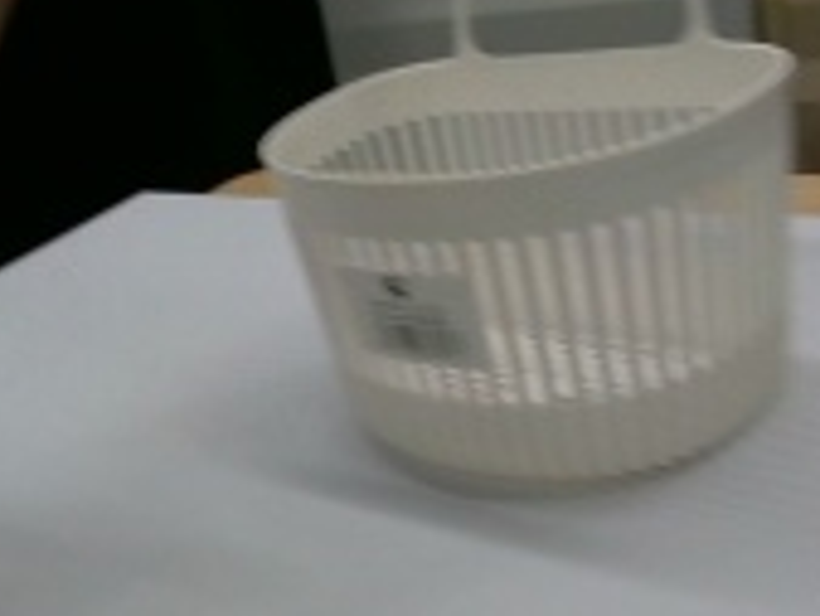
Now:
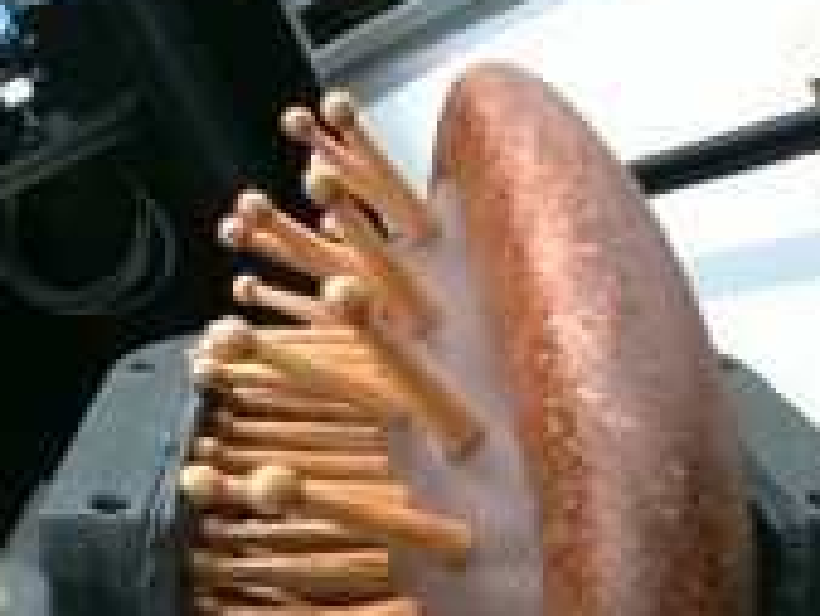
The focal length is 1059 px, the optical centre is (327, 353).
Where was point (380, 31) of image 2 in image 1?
out of view
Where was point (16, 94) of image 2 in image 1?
out of view
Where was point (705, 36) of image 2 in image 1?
out of view
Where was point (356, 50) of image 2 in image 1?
out of view
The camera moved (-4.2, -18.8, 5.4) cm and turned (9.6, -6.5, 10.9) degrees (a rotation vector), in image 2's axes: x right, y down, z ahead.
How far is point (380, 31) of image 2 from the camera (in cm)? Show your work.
Same point in image 1: out of view, so can't triangulate
Depth ≈ 159.2 cm
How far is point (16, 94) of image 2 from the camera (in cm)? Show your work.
Same point in image 1: out of view, so can't triangulate
Depth ≈ 144.4 cm
